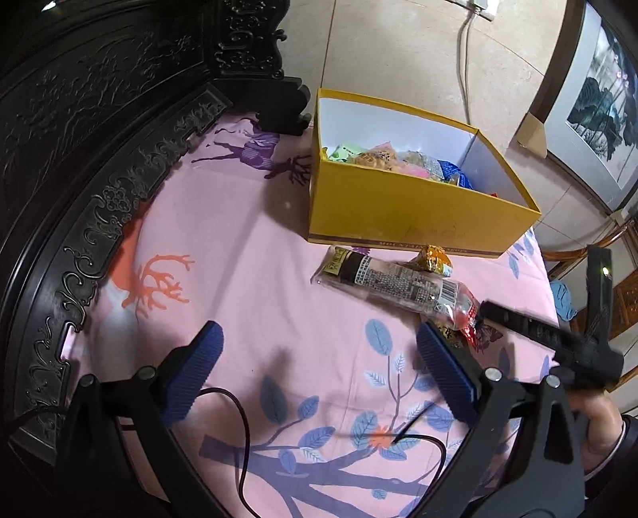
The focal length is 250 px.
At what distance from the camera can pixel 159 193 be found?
29.3cm

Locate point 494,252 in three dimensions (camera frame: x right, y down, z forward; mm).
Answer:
(277, -2, 315)

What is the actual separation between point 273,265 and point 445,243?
0.223 m

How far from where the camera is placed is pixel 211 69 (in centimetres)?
32.8

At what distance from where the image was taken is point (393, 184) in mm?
220

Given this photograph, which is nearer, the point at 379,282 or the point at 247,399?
the point at 247,399

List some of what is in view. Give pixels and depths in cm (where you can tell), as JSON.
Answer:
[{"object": "yellow box", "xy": [399, 211], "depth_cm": 25.0}, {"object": "long clear snack packet", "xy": [395, 281]}]

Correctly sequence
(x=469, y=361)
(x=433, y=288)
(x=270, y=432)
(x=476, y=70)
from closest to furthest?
(x=469, y=361), (x=270, y=432), (x=433, y=288), (x=476, y=70)

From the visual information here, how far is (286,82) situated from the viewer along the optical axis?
0.354m

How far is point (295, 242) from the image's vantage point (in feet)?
0.976

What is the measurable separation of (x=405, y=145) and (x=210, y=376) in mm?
470

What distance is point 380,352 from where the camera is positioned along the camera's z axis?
0.771 feet

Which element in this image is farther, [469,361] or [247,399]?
[247,399]

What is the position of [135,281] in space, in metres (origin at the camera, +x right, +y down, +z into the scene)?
(-0.208, 0.032, 0.220)

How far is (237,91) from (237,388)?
475mm

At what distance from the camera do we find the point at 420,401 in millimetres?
205

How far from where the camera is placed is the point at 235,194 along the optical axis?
0.331 meters

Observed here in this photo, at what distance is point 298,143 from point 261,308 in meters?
0.322
